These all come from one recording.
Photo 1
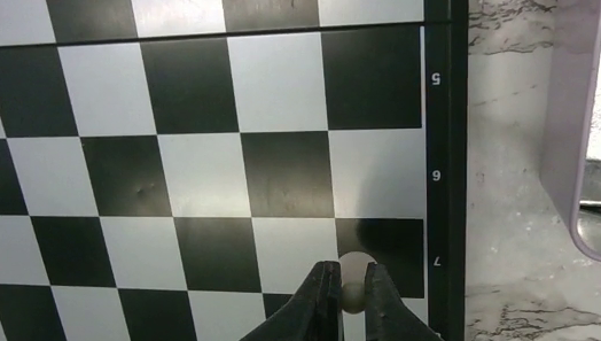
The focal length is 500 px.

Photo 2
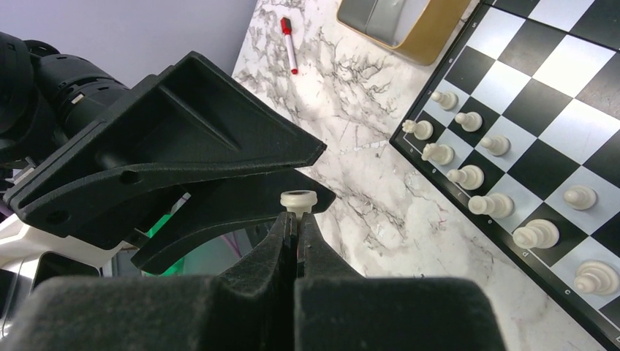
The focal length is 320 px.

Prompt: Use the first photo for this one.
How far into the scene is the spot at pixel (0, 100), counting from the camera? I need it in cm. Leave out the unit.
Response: 20.4

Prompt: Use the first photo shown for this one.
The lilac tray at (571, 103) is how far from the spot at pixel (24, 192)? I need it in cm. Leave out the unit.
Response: 20.3

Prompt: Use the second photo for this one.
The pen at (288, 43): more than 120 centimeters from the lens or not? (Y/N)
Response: N.

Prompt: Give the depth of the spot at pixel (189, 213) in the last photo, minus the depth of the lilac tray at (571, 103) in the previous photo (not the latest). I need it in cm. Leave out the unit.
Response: 5.8

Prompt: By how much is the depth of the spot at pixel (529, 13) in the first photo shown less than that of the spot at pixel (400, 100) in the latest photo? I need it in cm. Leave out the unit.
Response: 18.2

